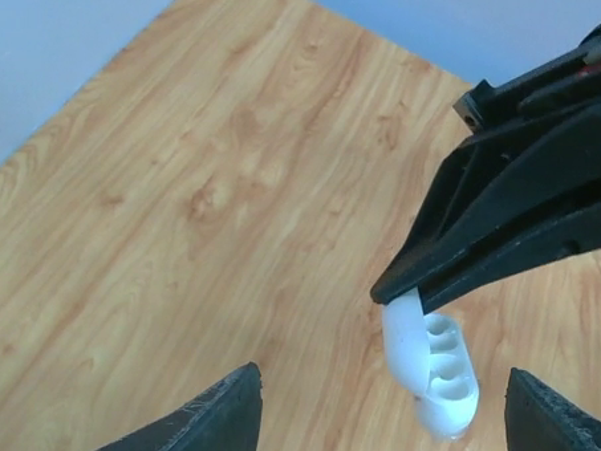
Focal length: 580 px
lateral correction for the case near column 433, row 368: right 2.0 centimeters
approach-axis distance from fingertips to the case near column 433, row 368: 4.7 centimeters
